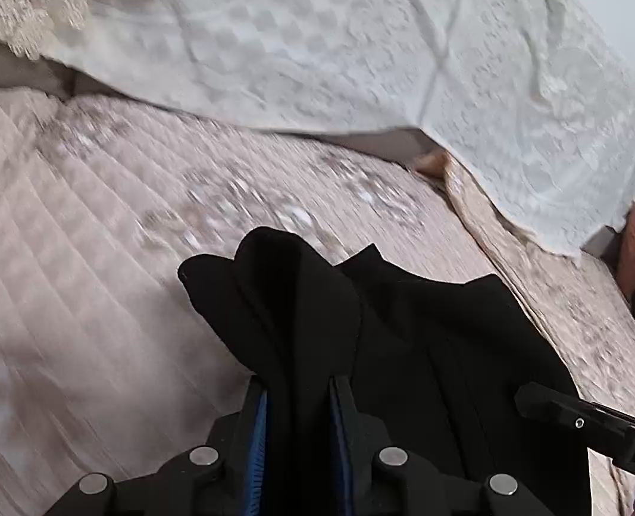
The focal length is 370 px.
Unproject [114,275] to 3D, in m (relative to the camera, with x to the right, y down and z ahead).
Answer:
(-0.129, 0.009, 0.207)

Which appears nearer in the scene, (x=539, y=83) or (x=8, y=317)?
(x=8, y=317)

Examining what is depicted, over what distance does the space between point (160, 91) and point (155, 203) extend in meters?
0.202

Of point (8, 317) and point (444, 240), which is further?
point (444, 240)

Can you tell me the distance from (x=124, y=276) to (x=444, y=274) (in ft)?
0.983

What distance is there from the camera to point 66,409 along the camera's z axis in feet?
0.447

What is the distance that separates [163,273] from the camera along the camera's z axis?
225 mm

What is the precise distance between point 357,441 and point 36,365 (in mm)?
169

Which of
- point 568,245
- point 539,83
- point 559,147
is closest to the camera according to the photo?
point 539,83

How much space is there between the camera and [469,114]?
20.53 inches

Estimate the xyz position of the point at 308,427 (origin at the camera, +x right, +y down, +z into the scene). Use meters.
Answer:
(-0.002, 0.054, 0.109)

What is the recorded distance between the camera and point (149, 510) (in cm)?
5.5

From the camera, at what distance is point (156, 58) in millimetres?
359

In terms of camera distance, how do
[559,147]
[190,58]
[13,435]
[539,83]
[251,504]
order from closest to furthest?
[251,504] < [13,435] < [190,58] < [539,83] < [559,147]

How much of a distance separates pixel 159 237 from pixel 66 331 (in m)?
0.100

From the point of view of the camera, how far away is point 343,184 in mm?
421

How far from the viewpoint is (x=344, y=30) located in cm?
40.8

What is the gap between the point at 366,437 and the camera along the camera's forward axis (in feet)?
0.285

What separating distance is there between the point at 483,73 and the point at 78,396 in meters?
0.638

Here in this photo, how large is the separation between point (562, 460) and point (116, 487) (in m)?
0.187

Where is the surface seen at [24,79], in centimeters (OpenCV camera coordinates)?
(-36.4, -24.1, 31.3)

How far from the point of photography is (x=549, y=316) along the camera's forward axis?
16.38 inches
